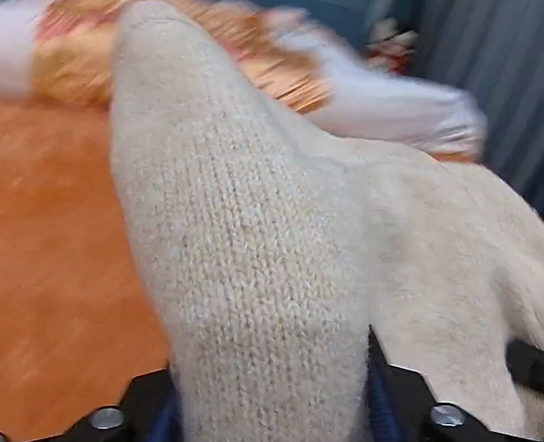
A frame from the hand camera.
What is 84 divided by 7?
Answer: It is 12
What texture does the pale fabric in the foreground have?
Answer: It has a knitted texture with rows of small stitches.
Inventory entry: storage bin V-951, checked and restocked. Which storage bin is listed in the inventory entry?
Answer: The storage bin listed is V-951.
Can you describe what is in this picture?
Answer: A cream knitted item is bunched up close to the camera in front of an orange surface, with blurry white and orange-patterned things behind it.
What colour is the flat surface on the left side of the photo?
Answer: Orange
Tell me how far it is between the cream knit at pixel x=250, y=216 and the spot at x=234, y=198. Use inches. Leave out the unit.
Answer: 0.3
Is the spot at x=2, y=16 less than 70 inches from the camera?
Answer: Yes.
